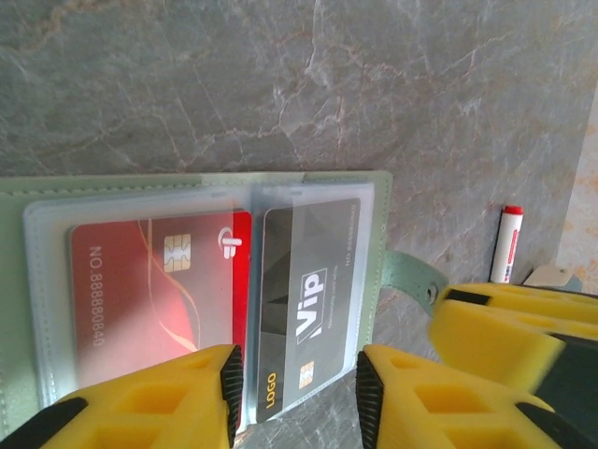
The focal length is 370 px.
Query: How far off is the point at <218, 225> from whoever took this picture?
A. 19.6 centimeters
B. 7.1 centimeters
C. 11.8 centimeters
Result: C
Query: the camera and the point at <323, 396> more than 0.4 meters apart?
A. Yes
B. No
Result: B
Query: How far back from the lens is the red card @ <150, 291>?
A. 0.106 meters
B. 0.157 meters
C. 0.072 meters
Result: A
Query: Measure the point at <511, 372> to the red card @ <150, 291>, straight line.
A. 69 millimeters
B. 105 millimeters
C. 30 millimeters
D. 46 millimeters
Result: B
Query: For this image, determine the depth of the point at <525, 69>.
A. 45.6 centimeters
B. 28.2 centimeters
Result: B
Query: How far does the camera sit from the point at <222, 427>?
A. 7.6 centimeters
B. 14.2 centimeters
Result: A
